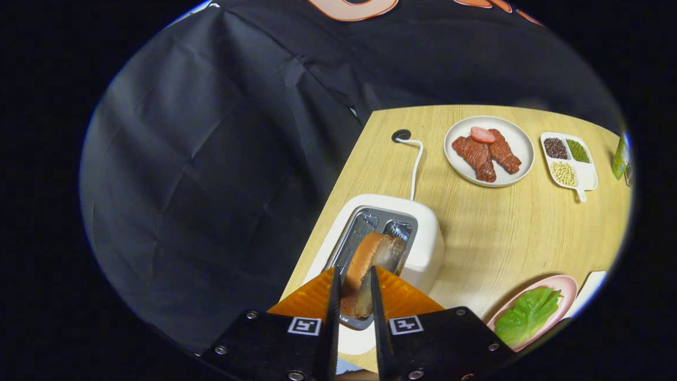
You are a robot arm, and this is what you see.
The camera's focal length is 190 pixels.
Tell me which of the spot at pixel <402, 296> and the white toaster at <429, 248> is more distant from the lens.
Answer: The white toaster at <429, 248>
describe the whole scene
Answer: A two-jaw gripper with orange parts and black-and-white markers reaches toward bread in a white toaster on a light wood table. Around it are a round plate of brown meat-like pieces, a divided white dish with small beans or grains, and a dish of green leaves. Dark fabric fills the background on the left and top.
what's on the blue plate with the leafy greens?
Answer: The plate under the leafy greens is pink, not blue, and only the greens are visible on it.
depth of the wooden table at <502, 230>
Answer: 0.227 m
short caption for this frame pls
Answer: Gripper at a toaster with bread
